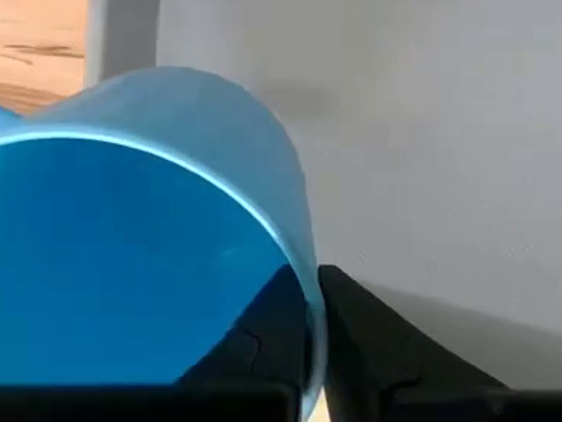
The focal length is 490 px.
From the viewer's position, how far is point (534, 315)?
0.188 meters

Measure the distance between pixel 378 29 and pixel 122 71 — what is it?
113 millimetres

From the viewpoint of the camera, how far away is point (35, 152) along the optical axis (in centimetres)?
11.9

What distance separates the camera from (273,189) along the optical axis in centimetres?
9.5

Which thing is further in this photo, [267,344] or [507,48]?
[507,48]

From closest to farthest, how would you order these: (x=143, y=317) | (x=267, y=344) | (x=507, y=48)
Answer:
1. (x=267, y=344)
2. (x=143, y=317)
3. (x=507, y=48)

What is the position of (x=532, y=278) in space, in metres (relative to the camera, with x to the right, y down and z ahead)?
(0.095, 0.025, 0.185)

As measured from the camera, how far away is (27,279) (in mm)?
121

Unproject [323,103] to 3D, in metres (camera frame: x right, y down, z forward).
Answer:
(0.017, -0.044, 0.197)

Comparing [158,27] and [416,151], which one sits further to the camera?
[158,27]

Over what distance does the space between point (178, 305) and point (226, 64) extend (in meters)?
0.112

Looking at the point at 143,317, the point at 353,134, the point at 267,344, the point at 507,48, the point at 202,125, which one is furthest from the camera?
the point at 353,134

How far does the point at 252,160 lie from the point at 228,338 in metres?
0.038

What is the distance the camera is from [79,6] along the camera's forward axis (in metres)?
0.227

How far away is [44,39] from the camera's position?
0.240 metres

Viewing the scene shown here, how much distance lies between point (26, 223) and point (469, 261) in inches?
6.14

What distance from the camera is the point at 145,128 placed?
82mm

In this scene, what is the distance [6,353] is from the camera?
0.110m

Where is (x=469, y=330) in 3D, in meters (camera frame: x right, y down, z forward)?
(0.076, 0.048, 0.198)

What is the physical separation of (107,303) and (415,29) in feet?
0.460

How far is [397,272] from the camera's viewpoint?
0.666ft

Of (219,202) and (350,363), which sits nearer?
(350,363)

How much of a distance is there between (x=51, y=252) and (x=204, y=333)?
0.151 ft
